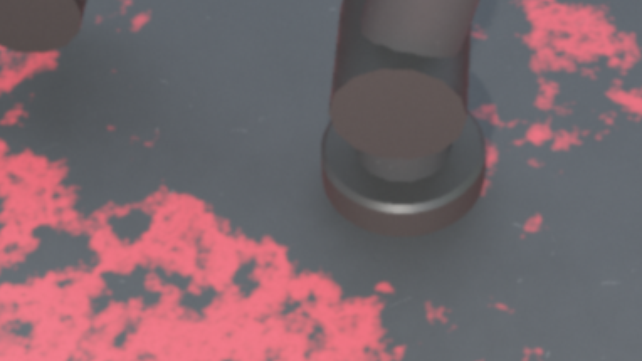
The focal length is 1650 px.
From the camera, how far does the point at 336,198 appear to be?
116.2cm

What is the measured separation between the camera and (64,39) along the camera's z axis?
1.214 metres

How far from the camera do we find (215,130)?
1.233m

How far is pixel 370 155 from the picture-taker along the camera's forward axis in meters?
1.138

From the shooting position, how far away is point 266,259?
1.155 meters

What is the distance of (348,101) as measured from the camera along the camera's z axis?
3.497ft
